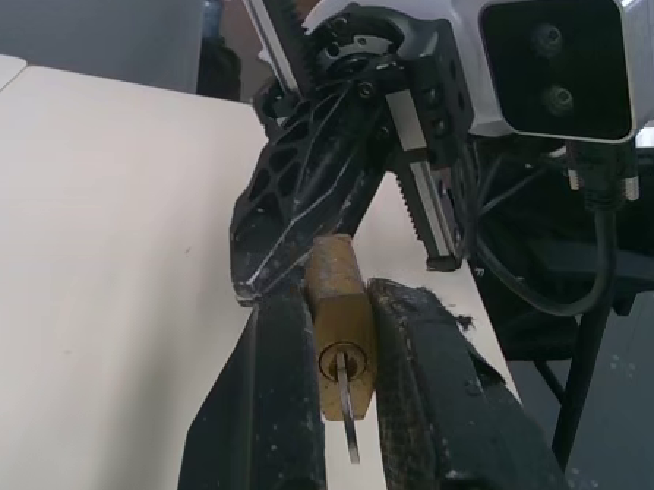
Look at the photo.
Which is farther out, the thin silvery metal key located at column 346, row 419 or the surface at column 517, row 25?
the surface at column 517, row 25
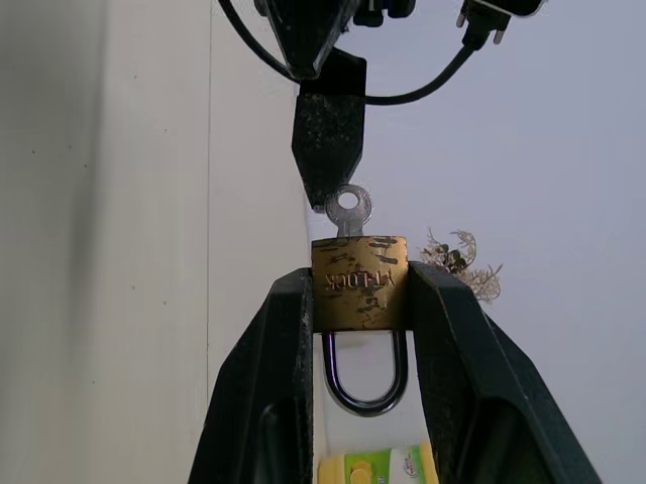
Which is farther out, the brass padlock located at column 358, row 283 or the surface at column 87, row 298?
the surface at column 87, row 298
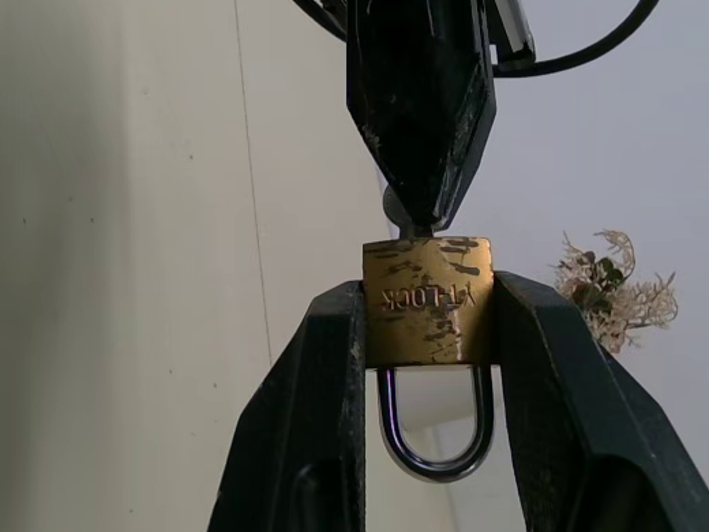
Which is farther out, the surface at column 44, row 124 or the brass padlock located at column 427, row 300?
the surface at column 44, row 124
